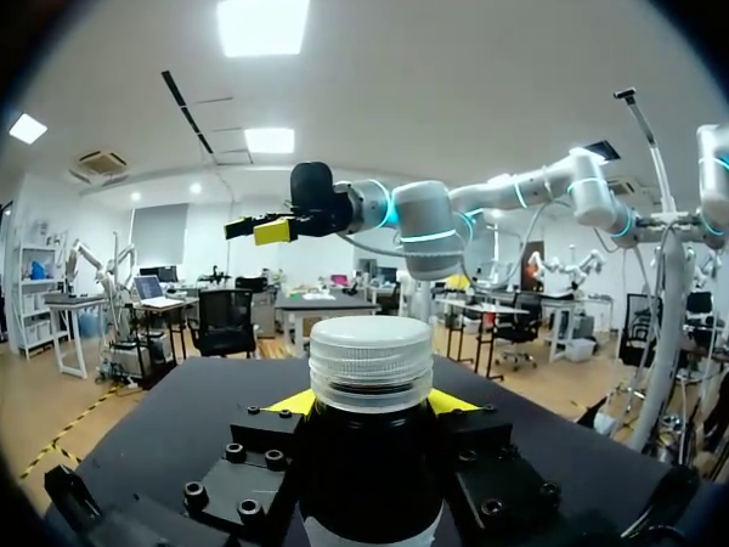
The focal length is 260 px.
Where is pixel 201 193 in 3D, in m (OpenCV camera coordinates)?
(-2.465, -1.244, 3.207)

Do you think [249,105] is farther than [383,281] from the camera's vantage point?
No

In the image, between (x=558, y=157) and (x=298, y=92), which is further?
(x=558, y=157)

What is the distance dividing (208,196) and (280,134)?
193.7 centimetres

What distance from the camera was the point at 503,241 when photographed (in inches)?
187.18

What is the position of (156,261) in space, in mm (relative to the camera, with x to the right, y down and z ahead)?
(-3416, -252, 3211)

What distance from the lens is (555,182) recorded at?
49.0 centimetres

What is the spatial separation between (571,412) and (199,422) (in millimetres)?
2629

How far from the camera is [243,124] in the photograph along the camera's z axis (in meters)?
1.953

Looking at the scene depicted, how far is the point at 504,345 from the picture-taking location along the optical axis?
378.1 centimetres

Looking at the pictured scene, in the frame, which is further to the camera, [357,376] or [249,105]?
[249,105]

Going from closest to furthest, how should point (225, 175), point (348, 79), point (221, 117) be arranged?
1. point (348, 79)
2. point (221, 117)
3. point (225, 175)

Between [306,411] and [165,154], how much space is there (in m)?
3.367

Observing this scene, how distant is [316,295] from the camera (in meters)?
1.998

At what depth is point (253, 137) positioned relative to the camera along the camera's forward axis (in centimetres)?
219.9

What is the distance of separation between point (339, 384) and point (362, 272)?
4287mm

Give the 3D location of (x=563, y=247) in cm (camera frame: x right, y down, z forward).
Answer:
(423.2, -63.2, 429.5)

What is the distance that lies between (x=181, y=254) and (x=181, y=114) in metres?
2.515

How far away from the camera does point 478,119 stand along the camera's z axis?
1.949 metres

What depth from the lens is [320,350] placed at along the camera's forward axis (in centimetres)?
8.7

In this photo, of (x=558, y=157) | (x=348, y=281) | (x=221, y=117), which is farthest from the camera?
(x=348, y=281)

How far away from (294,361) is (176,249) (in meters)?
4.018

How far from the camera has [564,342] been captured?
3035 mm
